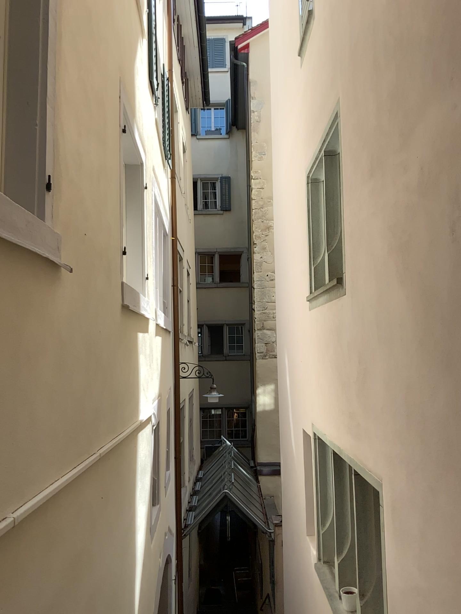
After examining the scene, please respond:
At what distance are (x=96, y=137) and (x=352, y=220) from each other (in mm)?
1712

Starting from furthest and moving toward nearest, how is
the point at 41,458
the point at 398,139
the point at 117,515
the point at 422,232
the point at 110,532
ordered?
the point at 117,515
the point at 110,532
the point at 398,139
the point at 422,232
the point at 41,458

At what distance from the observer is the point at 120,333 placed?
12.0 feet

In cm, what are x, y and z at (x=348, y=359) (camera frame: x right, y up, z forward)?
(83, -39, 363)

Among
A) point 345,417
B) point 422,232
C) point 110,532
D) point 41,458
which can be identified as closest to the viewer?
point 41,458

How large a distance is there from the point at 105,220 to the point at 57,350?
112 cm

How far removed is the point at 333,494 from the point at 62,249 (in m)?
2.91

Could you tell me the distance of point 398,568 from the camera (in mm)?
2592

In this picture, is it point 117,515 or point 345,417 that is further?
point 345,417

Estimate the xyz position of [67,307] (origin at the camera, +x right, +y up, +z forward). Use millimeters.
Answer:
(-761, -8, 2371)

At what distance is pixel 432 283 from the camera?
2.18 meters

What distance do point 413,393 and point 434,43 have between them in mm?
1516

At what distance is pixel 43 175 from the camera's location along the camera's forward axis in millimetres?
2141

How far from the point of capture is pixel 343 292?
378 centimetres

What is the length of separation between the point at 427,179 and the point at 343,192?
1522 mm

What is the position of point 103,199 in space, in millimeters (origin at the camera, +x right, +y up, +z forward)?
(-761, 630, 3035)

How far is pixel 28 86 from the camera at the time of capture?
2152 millimetres

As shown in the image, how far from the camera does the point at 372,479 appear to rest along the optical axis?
3078 mm

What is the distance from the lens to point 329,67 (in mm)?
4039

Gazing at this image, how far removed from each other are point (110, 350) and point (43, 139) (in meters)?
1.47

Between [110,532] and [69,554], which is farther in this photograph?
[110,532]

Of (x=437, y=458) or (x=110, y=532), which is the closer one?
(x=437, y=458)

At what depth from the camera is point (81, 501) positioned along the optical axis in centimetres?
252
